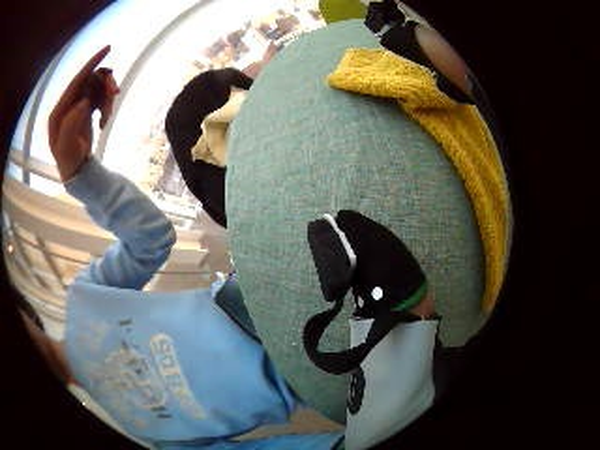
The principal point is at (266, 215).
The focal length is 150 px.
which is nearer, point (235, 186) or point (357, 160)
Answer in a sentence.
That's point (357, 160).
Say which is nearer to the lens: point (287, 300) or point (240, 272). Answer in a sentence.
Point (287, 300) is closer.
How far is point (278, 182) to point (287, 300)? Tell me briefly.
About 12.3cm, straight-line.
